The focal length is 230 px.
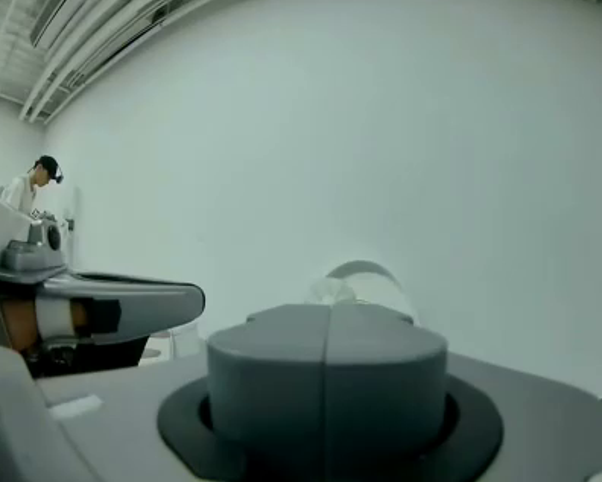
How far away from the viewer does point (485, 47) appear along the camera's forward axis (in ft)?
1.763

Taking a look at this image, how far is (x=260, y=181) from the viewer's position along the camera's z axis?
0.870 m

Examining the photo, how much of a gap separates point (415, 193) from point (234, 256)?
2.341ft

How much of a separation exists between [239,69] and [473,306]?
1377mm

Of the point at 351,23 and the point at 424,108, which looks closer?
the point at 424,108

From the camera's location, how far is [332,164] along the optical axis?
76.7 cm

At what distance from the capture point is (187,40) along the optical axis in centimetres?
108.1

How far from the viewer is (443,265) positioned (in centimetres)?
64.5

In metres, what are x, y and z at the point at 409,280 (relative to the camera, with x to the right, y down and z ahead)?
(0.347, 0.132, 0.684)

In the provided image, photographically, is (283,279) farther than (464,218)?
Yes

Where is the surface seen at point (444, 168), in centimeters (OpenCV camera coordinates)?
(46.1, -23.6, 63.2)

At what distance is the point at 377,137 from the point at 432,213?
0.318 m

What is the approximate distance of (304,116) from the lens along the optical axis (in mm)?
802

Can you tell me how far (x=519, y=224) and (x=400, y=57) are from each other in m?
0.746

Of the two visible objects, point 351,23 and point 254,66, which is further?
point 254,66

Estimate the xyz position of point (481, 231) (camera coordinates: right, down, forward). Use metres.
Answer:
(0.569, -0.023, 0.597)

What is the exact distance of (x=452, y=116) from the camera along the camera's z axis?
61.1 cm

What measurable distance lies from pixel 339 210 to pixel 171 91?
1.199m

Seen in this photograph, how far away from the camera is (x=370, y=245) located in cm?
72.7

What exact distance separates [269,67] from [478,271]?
1.150 m

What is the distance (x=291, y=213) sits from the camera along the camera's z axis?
2.707 ft
